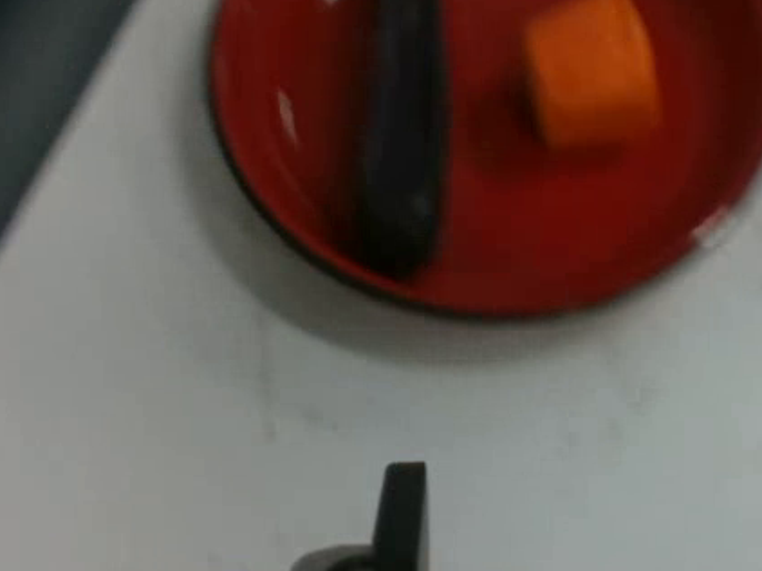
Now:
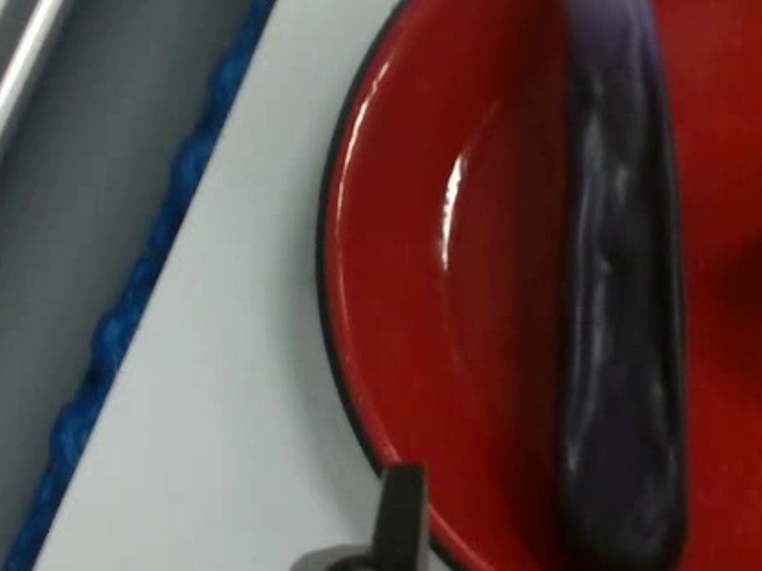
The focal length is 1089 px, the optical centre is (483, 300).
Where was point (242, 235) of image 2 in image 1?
[148, 63]
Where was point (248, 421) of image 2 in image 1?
[144, 179]
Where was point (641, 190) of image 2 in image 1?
[420, 24]
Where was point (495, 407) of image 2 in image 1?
[320, 170]
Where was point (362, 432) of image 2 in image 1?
[228, 155]
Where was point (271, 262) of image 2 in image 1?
[167, 81]
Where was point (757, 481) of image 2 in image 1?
[490, 218]
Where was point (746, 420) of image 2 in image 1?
[485, 183]
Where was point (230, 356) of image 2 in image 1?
[134, 138]
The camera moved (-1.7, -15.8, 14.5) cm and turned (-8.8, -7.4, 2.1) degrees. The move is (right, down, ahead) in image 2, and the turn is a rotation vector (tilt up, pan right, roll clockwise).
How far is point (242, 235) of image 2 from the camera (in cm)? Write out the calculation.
Match in image 1: (148, 63)
Lens distortion: small
Corrected for the turn = (148, 63) rotated by (8.8, 7.4, -2.1) degrees = (274, -99)
Parallax in y = -99 - 235 = -334 px
Pixels from centre = -99 - 300 = -399 px
Depth = (focal length · move down - pixels from centre · move ahead) / parallax = (1089 · (-15.8) - (-399) · 14.5) / (-334) = (-17206.2 - (-5785.5)) / (-334) = -11420.7 / (-334) = 34.2 cm
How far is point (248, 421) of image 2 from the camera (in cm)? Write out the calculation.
Match in image 1: (144, 179)
Lens distortion: small
Corrected for the turn = (144, 179) rotated by (8.8, 7.4, -2.1) degrees = (279, 22)
Parallax in y = 22 - 421 = -399 px
Pixels from centre = 22 - 300 = -278 px
Depth = (focal length · move down - pixels from centre · move ahead) / parallax = (1089 · (-15.8) - (-278) · 14.5) / (-399) = (-17206.2 - (-4031)) / (-399) = -13175.2 / (-399) = 33.0 cm
